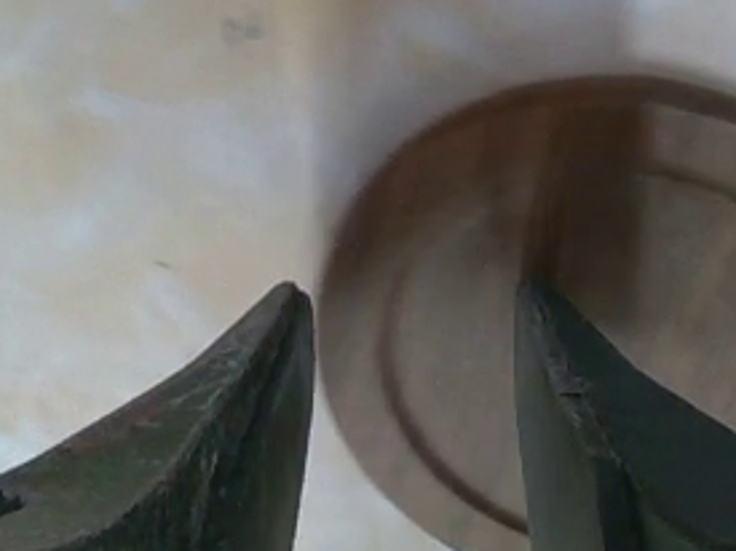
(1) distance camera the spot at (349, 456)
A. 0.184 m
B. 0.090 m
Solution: A
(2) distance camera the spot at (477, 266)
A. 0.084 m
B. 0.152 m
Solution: B
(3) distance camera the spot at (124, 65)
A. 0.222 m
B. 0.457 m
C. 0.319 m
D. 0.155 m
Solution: D
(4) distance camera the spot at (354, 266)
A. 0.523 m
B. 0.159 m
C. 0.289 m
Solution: B
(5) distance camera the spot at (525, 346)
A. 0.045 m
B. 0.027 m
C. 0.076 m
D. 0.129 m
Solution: D
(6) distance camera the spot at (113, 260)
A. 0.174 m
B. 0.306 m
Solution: A
